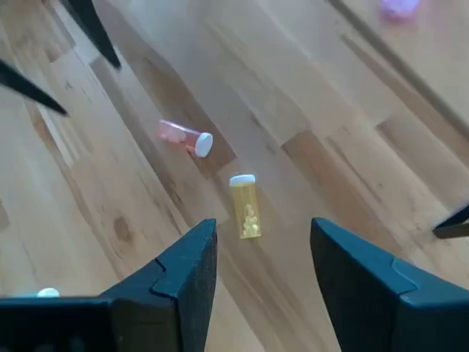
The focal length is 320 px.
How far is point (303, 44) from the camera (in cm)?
37.4
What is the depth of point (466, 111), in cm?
18.1
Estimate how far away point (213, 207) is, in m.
0.343
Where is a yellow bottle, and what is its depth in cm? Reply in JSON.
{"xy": [244, 181], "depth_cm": 33.8}
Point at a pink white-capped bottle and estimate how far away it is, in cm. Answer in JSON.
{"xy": [196, 141], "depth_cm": 35.6}
